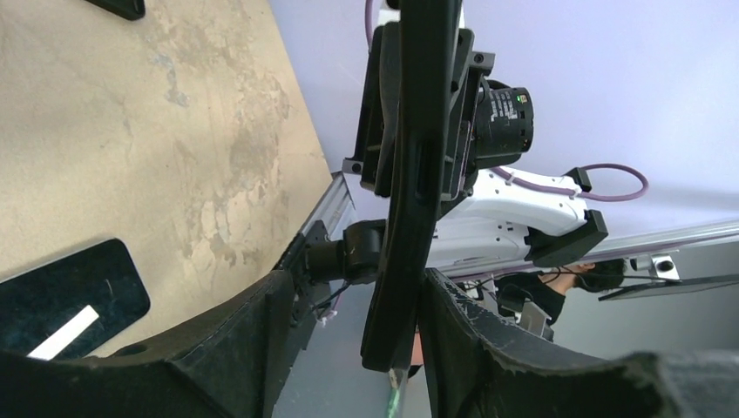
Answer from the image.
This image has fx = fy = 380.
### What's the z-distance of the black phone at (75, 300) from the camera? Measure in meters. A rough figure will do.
~0.26 metres

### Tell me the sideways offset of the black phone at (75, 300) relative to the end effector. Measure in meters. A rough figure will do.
0.20 metres to the left

